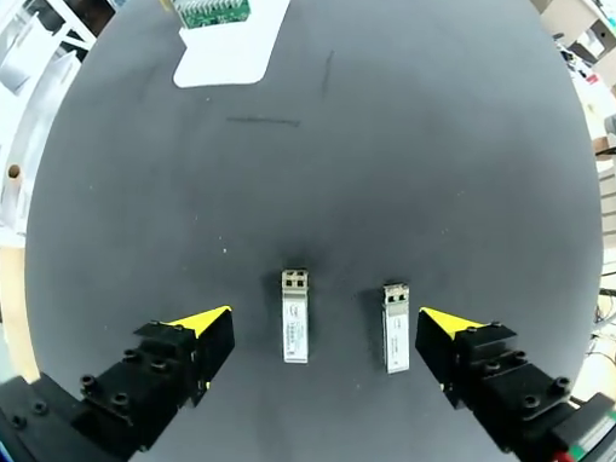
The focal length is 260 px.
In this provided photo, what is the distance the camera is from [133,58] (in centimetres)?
17.7

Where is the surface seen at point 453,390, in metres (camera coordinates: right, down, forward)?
(0.046, 0.053, 0.061)

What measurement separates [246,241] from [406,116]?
138mm

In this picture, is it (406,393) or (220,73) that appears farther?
(220,73)

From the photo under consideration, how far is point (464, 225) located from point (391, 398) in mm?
129

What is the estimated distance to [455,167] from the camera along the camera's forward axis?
15.3cm

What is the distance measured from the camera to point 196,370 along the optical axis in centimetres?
7.2

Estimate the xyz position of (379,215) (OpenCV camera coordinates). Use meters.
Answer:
(0.044, -0.009, 0.152)

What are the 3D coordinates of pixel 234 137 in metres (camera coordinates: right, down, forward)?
(-0.051, -0.063, 0.161)

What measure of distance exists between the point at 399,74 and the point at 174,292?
0.229m

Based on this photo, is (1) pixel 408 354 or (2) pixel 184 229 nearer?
(1) pixel 408 354

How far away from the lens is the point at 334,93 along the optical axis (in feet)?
0.529

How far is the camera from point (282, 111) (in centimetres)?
16.2

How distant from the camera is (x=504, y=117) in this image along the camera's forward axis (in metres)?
0.153

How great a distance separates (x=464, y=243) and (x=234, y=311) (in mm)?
156

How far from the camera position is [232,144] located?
0.527ft

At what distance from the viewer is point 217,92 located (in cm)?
16.5

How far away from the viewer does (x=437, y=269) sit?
14.7cm

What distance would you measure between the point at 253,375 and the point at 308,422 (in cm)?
5.2

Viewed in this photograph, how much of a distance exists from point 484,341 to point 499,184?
0.475ft
